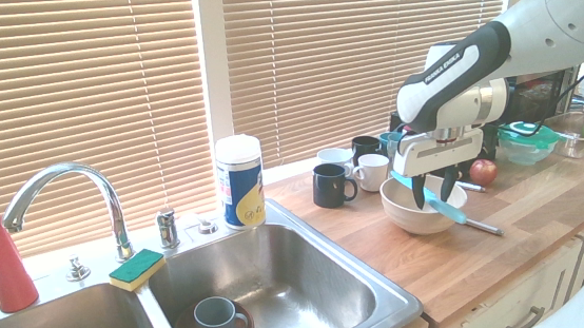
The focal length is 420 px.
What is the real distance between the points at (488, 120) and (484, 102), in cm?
4.4
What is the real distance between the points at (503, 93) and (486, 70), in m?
0.17
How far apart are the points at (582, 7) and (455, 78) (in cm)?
17.0
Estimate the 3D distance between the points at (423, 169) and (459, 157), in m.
0.09
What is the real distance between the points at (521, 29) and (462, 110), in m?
0.19
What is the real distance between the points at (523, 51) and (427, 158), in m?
0.35
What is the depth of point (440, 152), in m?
0.84
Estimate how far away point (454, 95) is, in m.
0.60
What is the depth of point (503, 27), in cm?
51.5
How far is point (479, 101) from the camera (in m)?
0.67
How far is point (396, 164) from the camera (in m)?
0.84
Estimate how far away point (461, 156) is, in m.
0.87
